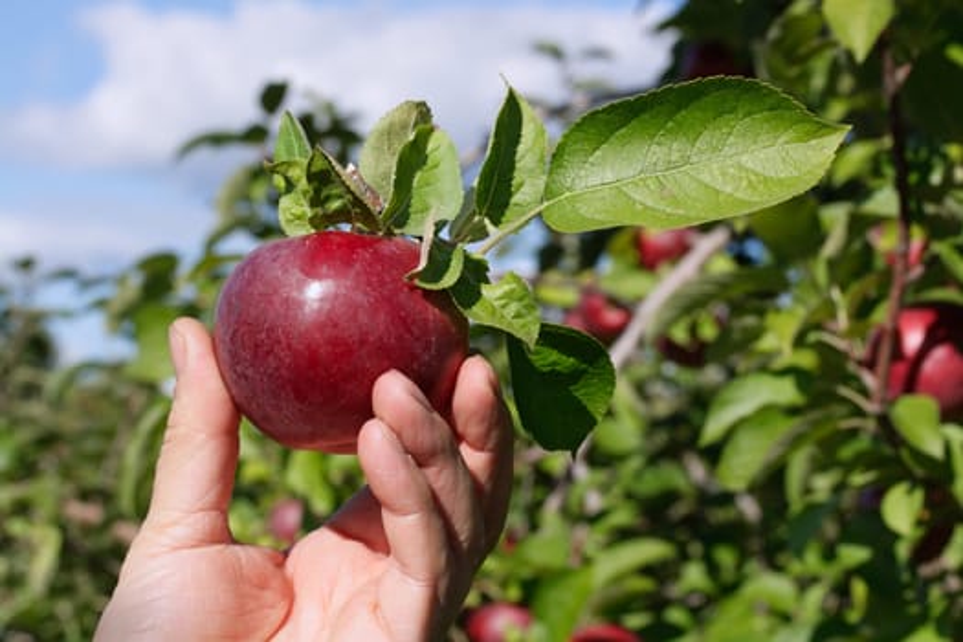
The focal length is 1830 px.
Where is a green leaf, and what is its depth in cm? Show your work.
Pixel: (686, 158)
Edge pixels: (547, 184), (844, 129)
Span in the image = √((844 - 547)² + (184 - 129)²) = 302 px
Actual span ≈ 8.8 cm
Depth = focal length · actual span / span in the image = 1830 · 8.8 / 302 = 53.3 cm
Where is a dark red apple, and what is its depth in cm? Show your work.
Pixel: (331, 334)
Edge pixels: (217, 356), (457, 310)
Span in the image = √((457 - 217)² + (356 - 310)²) = 244 px
Actual span ≈ 7.3 cm
Depth = focal length · actual span / span in the image = 1830 · 7.3 / 244 = 54.8 cm
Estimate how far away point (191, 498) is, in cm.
60.0
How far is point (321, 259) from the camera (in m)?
0.55
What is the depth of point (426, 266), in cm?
54.0
